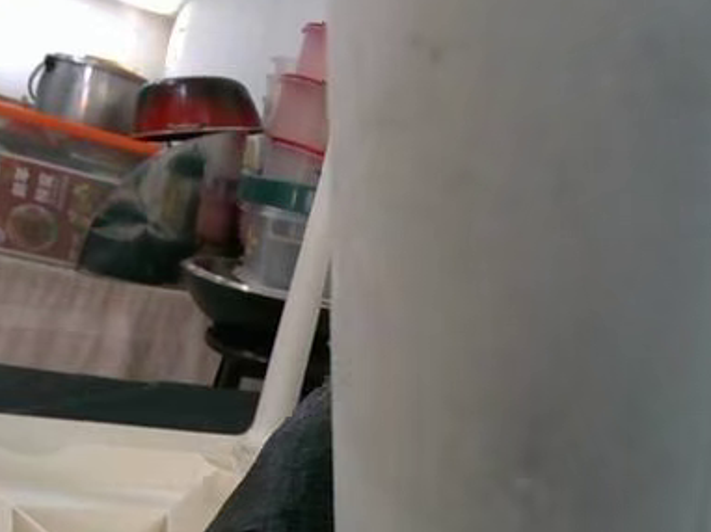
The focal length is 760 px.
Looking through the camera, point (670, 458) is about 2.2 in away.
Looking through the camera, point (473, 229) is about 2.2 in away.
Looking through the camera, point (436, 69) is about 2.2 in away.
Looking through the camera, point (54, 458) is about 25.1 in away.
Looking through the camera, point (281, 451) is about 3.0 in away.
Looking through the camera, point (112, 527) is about 21.3 in away.
